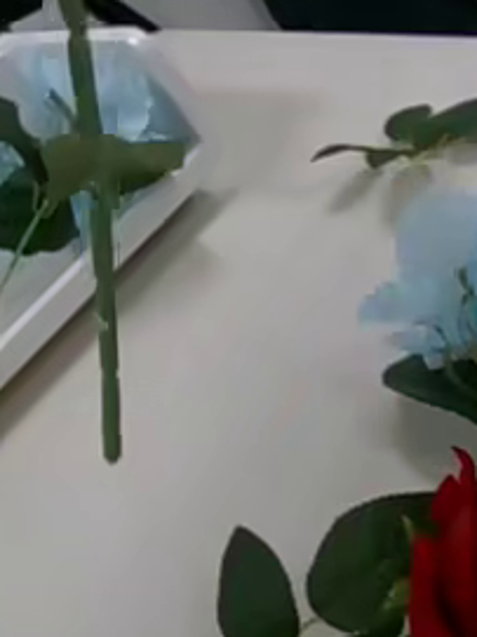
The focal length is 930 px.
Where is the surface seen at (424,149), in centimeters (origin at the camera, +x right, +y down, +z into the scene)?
(11.6, -10.4, 59.1)

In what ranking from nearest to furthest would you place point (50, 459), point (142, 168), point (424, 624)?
point (424, 624), point (50, 459), point (142, 168)

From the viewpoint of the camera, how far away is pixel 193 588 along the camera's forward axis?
43.0 centimetres

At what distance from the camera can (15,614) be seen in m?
0.484

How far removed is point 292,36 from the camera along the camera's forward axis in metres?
0.833

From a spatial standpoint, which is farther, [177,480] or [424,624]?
[177,480]

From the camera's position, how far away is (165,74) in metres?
0.666

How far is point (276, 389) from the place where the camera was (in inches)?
19.88

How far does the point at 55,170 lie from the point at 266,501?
309 millimetres

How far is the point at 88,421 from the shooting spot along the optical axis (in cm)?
57.7

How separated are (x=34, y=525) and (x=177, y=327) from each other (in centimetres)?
15.6

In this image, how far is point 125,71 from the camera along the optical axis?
2.157 ft

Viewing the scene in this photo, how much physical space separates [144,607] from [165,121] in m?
0.358

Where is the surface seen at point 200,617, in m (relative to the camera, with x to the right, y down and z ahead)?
(-0.017, 0.138, 0.416)

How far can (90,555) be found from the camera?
485 mm

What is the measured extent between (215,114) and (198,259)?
20.9cm

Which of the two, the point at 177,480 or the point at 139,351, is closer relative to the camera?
the point at 177,480
